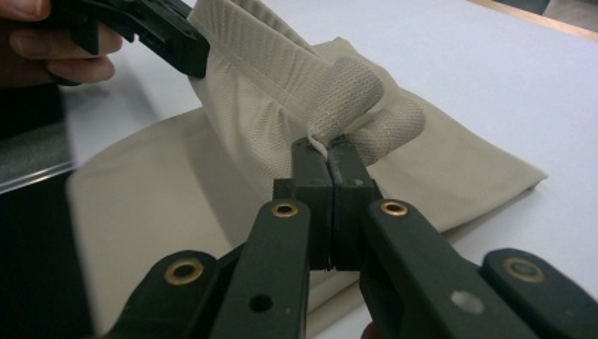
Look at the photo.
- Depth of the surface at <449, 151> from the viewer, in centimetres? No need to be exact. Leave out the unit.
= 20
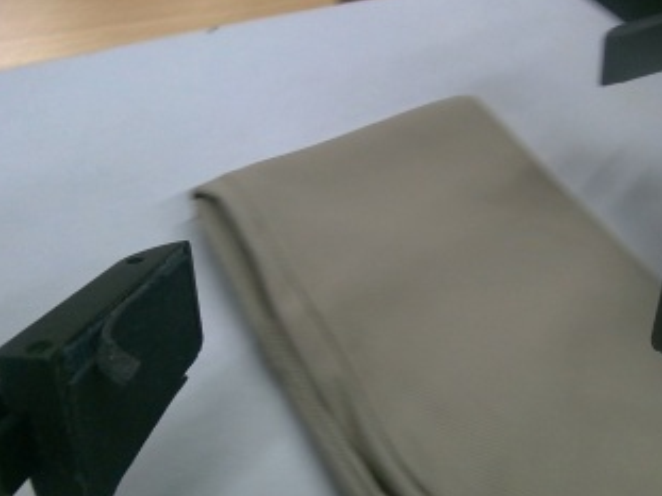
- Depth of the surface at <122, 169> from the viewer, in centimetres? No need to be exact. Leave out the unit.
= 18
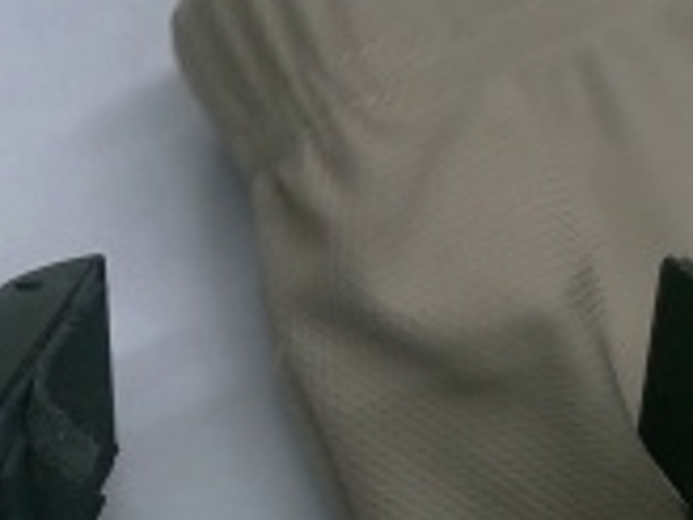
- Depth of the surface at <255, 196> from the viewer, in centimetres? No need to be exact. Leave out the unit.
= 11
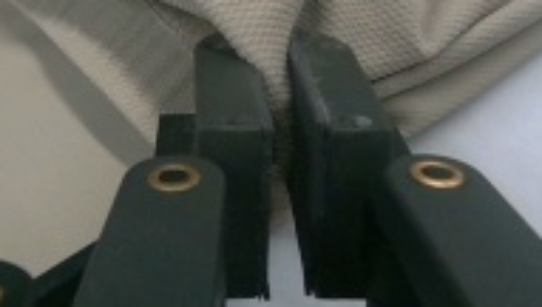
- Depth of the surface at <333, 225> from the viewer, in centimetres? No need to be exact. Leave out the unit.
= 8
